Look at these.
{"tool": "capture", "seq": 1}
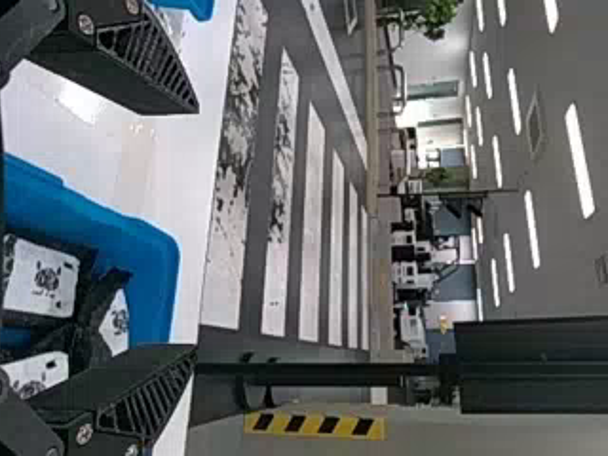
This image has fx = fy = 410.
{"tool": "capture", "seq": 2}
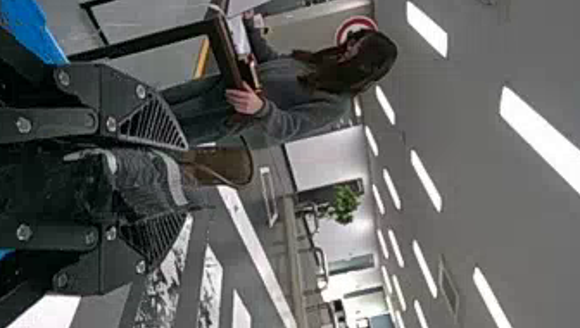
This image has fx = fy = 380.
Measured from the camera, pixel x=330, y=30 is 19.0 feet away.
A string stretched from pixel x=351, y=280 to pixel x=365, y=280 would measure 1.1 feet.
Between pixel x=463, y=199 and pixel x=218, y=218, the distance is 9.8 feet.
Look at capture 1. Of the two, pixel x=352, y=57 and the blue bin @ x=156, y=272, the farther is pixel x=352, y=57.
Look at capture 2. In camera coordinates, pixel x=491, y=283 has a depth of 13.8 feet.
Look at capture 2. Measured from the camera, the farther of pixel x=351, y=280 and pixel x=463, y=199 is pixel x=351, y=280.
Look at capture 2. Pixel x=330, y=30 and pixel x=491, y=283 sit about 13.7 feet from each other.
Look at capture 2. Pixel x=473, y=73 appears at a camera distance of 12.1 feet.
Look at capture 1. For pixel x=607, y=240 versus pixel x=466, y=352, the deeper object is pixel x=607, y=240.
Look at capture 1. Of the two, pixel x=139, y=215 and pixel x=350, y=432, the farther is pixel x=350, y=432.
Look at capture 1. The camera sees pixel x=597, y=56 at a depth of 11.9 feet.
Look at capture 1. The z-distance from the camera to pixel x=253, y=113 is 9.1 feet.
